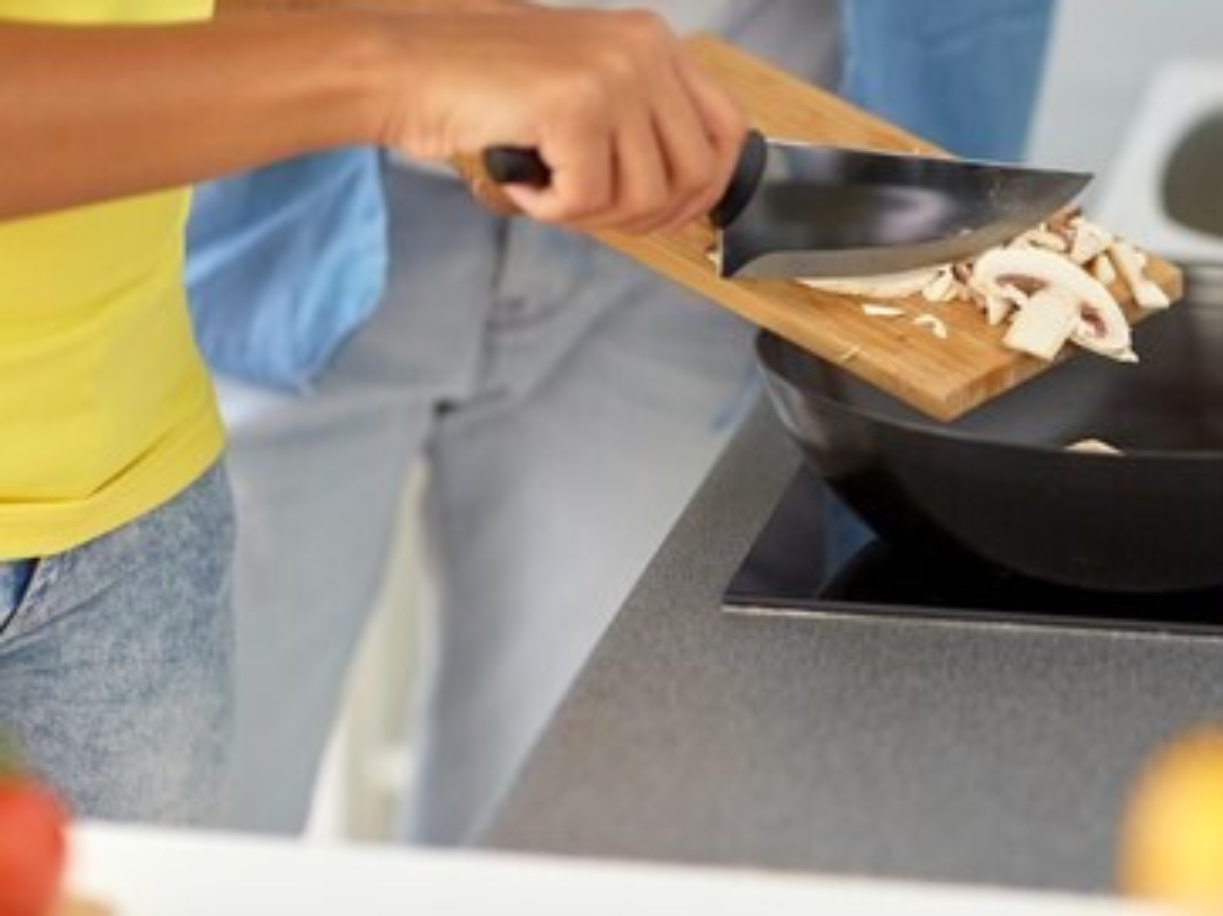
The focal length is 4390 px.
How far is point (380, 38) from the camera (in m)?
1.512
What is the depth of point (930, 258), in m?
1.714
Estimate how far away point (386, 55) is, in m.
1.509
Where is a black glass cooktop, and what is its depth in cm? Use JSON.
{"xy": [930, 586], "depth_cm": 162.2}
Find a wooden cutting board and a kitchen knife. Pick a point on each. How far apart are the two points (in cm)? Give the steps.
Wooden cutting board: pixel (846, 319), depth ≈ 169.9 cm
Kitchen knife: pixel (856, 207), depth ≈ 170.7 cm
Gap in the image plane ≈ 4.3 cm
Depth gap = 170.7 − 169.9 = 0.8 cm
Total distance = √(gap in the image plane² + depth gap²) = √(4.3² + 0.8²) = 4.4 cm
